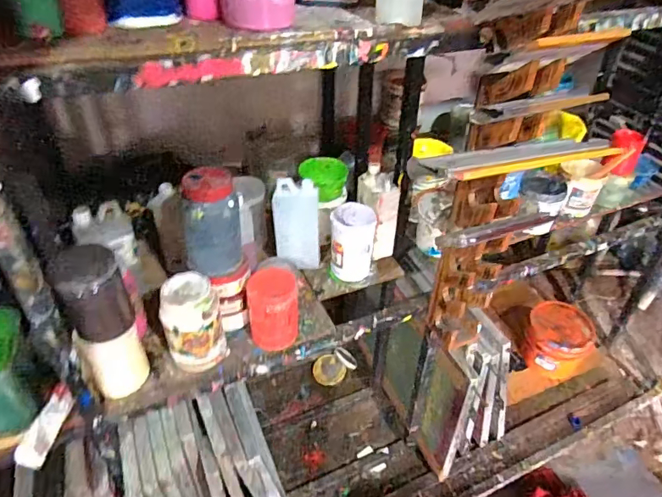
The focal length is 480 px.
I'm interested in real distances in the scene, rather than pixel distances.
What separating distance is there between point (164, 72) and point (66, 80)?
0.097 meters

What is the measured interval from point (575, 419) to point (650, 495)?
0.914ft

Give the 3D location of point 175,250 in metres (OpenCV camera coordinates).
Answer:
(-0.329, 0.004, 1.039)

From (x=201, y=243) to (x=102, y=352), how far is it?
0.232 meters

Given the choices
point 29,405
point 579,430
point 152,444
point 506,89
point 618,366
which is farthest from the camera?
point 618,366

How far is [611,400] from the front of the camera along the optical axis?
157.8 centimetres

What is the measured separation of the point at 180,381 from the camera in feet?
2.850

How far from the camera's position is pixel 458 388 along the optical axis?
44.18 inches

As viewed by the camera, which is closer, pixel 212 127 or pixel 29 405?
pixel 29 405

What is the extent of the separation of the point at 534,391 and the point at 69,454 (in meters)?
1.396

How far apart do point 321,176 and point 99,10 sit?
617 mm

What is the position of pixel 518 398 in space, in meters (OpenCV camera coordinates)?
(0.659, 0.525, 1.671)

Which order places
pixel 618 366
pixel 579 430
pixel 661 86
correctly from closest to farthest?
pixel 661 86 < pixel 579 430 < pixel 618 366

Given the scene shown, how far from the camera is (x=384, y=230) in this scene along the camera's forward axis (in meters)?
1.097

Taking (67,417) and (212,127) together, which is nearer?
(67,417)

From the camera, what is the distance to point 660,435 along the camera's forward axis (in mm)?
1632

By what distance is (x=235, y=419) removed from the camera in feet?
3.384

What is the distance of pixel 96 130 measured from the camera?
119.8 cm

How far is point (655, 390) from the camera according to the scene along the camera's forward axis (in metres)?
1.584

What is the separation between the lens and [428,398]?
1319 millimetres

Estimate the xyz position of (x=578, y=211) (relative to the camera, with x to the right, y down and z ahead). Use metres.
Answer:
(0.674, -0.101, 1.281)

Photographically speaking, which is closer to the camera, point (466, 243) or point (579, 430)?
point (466, 243)

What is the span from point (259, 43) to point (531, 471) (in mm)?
1404
